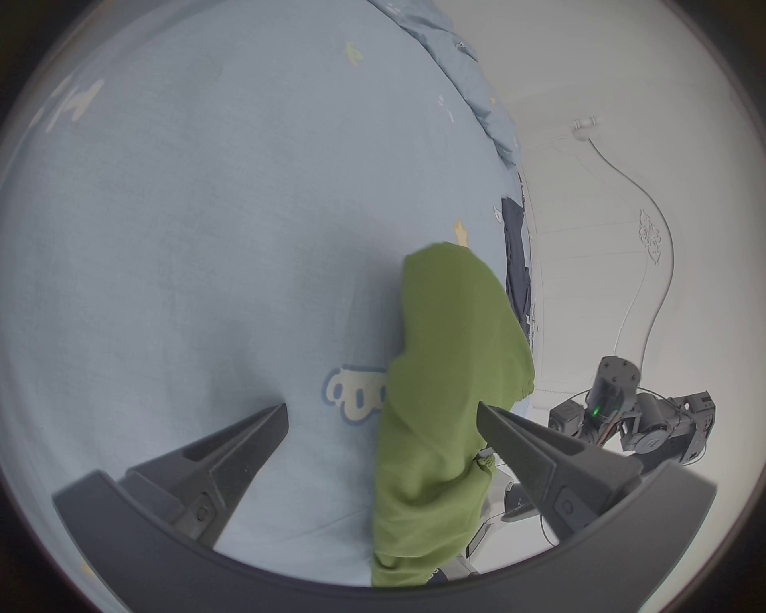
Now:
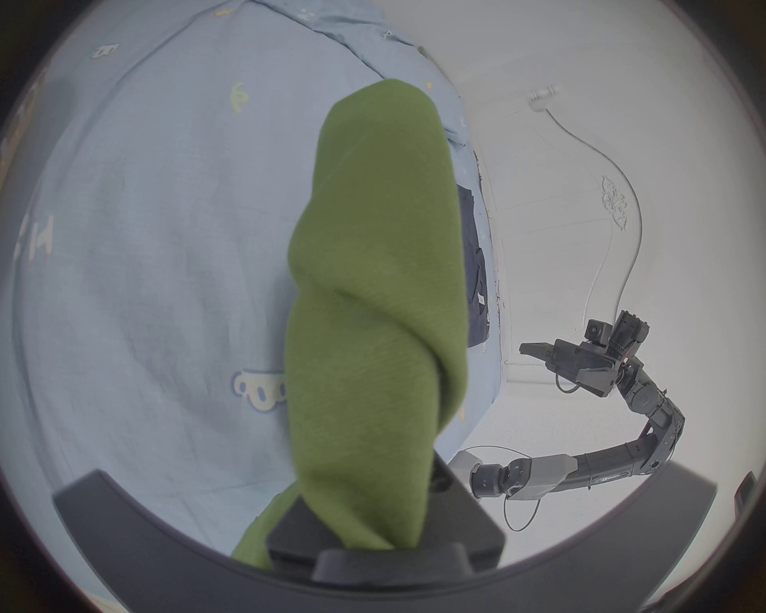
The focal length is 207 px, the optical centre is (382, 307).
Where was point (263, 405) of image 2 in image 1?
[358, 414]
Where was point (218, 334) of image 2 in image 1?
[319, 309]
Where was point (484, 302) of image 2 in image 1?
[529, 322]
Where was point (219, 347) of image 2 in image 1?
[318, 329]
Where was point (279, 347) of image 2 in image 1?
[387, 340]
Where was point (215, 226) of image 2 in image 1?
[332, 165]
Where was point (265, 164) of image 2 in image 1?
[382, 123]
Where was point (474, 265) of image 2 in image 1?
[524, 283]
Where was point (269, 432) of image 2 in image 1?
[358, 453]
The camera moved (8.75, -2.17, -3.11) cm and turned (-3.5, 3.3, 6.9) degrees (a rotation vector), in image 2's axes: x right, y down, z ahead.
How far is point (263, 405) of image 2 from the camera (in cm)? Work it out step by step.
Match in image 1: (358, 414)
Lens distortion: too large to triangulate
Depth ≈ 15.0 cm
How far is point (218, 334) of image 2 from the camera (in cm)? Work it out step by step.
Match in image 1: (319, 309)
Lens distortion: too large to triangulate
Depth ≈ 13.0 cm
